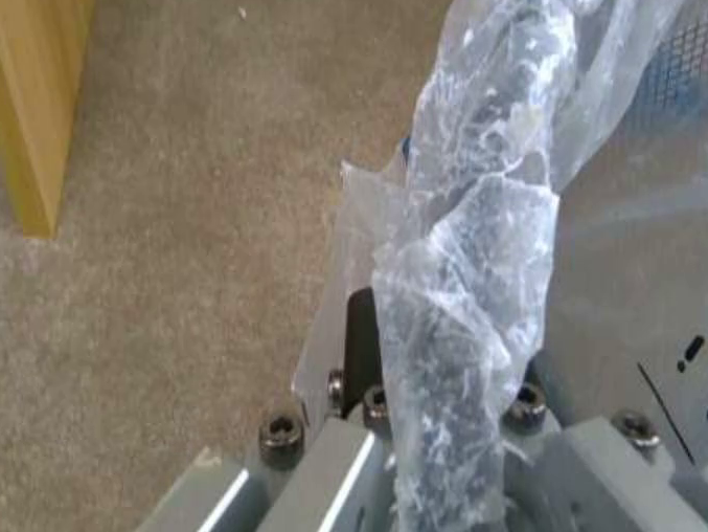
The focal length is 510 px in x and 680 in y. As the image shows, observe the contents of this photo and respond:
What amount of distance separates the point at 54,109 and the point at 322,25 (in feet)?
1.138

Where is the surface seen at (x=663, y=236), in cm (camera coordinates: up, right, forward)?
(1.0, 13.7, 22.0)

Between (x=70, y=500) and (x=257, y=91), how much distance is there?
0.380 m

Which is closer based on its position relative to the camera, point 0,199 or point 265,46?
point 0,199

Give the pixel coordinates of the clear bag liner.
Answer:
(458, 248)

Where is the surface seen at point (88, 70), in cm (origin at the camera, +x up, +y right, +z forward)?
(16.0, -29.0, 57.5)

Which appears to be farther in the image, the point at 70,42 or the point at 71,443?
the point at 70,42

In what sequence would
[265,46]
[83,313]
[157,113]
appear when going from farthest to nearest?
1. [265,46]
2. [157,113]
3. [83,313]

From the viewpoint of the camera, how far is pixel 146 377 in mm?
420

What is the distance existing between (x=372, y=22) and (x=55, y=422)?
546 millimetres

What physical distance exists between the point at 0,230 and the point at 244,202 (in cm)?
21.2

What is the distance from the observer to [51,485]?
36.9 centimetres

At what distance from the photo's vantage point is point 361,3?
74.5cm

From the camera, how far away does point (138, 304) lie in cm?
45.0

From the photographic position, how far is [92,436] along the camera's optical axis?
39.1 cm

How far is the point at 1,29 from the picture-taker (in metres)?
0.369

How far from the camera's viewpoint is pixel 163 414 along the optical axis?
1.340ft

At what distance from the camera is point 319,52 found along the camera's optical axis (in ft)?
2.198
